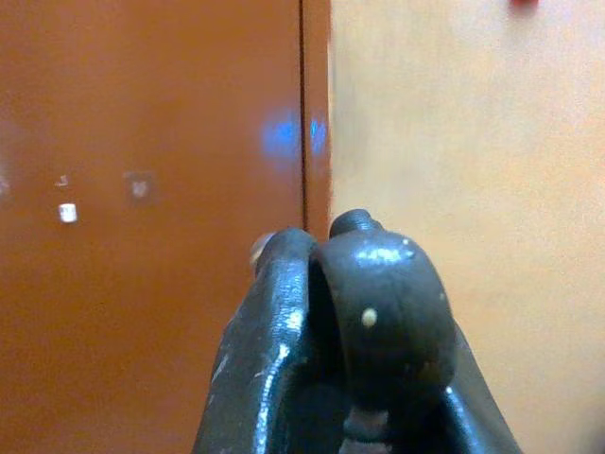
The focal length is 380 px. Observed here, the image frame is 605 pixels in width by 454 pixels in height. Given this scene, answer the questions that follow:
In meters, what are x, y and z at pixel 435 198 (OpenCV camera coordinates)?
(0.199, -0.036, 0.588)

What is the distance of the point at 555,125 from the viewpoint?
567 mm

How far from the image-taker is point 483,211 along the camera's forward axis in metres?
0.587

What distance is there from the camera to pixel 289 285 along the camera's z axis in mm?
67

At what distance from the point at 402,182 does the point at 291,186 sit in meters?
0.168

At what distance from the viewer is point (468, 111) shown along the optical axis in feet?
1.846

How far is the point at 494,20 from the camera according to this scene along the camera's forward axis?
54.6cm

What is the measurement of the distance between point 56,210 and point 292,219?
37.9cm

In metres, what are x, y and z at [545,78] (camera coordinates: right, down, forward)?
(0.348, -0.208, 0.557)

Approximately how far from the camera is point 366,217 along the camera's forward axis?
0.316 feet

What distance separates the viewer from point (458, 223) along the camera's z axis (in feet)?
1.930

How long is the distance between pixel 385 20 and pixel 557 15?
243mm

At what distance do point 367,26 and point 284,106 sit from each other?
0.535 feet

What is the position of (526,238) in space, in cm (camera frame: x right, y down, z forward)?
(34.3, 2.7, 59.6)

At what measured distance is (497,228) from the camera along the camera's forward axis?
0.592m

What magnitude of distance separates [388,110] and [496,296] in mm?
341

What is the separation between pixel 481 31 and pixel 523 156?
190 mm

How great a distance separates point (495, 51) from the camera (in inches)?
21.72
